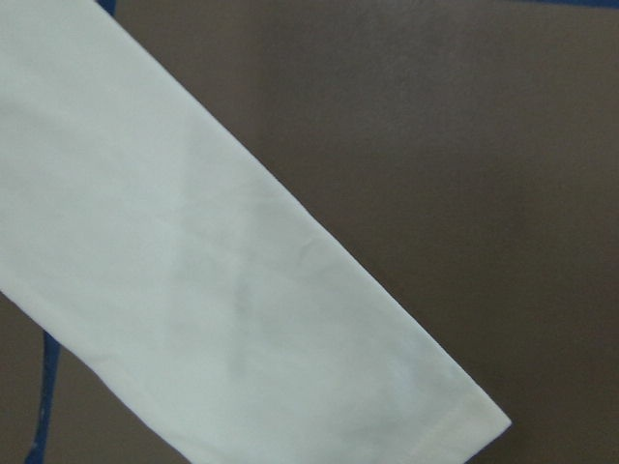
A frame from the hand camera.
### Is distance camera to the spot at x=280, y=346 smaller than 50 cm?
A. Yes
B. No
A.

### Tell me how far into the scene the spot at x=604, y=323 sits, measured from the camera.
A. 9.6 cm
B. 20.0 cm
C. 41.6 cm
B.

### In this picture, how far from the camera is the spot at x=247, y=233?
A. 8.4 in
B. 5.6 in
A.

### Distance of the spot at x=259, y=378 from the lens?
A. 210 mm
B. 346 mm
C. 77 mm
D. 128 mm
A.

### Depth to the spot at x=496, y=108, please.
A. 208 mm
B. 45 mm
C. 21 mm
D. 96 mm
A.

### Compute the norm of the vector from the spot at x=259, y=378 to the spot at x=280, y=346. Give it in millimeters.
18 mm.

